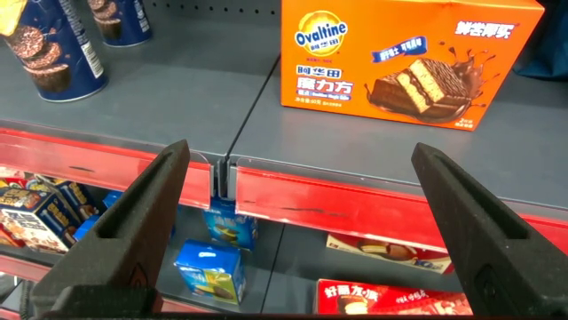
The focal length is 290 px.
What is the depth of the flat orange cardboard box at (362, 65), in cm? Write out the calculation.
Real size ≈ 18.7 cm
Endpoints: (281, 65), (512, 65)
Size in pixels = 512 - 281 = 231 px
Depth = focal length * real size / size in pixels = 290 * 18.7 / 231 = 23.5 cm
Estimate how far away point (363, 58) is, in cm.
24.9
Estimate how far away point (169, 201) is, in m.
0.102
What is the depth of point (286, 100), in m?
0.294
